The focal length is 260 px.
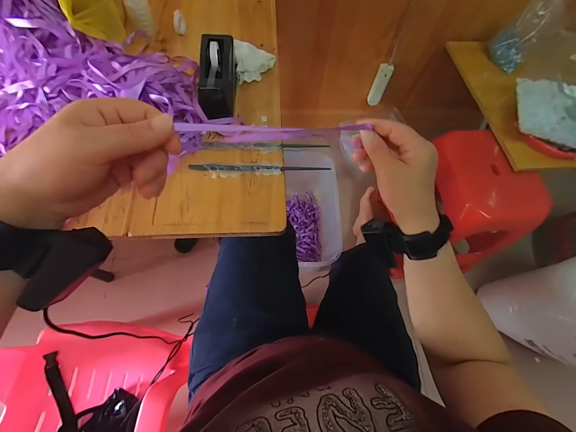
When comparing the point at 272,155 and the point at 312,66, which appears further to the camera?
the point at 312,66

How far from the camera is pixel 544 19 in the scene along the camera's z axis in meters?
0.885

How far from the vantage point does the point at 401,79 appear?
3.866 feet

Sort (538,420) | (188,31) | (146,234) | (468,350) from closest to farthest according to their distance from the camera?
(538,420), (468,350), (146,234), (188,31)

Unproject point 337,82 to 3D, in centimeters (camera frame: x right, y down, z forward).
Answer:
(22.9, -61.2, 120.2)

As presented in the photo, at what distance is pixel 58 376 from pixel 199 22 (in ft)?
3.081

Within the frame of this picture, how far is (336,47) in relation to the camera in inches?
41.49

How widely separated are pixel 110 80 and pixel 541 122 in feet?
3.477

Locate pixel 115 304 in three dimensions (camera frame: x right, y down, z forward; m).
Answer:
(-0.695, 0.354, 1.055)

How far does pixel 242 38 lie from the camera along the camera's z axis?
1.949ft

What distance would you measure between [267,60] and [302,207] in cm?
72.8

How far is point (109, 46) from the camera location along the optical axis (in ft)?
1.543

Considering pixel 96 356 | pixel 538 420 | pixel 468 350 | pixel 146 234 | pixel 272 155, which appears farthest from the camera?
pixel 96 356

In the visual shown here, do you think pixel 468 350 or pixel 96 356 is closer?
pixel 468 350

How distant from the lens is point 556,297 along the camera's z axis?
813 millimetres

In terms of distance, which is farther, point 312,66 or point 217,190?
point 312,66

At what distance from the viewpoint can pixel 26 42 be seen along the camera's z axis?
435 millimetres

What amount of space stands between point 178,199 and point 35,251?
0.763 feet

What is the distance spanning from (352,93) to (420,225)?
1.136 metres

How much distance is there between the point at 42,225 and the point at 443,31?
1370 millimetres

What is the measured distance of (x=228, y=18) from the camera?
628 millimetres

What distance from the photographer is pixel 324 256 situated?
3.645 ft

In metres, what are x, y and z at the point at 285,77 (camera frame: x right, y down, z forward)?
(-0.013, -0.603, 1.138)
